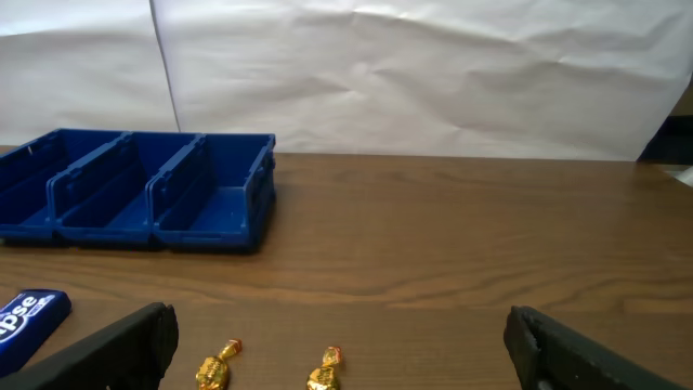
(1) Moving the blue candy wrapper only sideways to close the gap with the gold candy at (212,373), does it go right or left?
Solution: Right
(2) To get the blue tray at (102,187) out of the picture by the longest sideways route, do I slide it right or left?
Solution: Right
(3) To spot the blue candy wrapper near the end of an edge-to-edge sweep of the photo, should the sweep begin at the right or left edge?
Solution: Right
(4) To back off from the gold candy at (212,373), should the gripper head right or left in the camera's view?
Solution: Right
(5) Is the blue tray at (102,187) most distant from the right or left edge of the photo?
Solution: Right
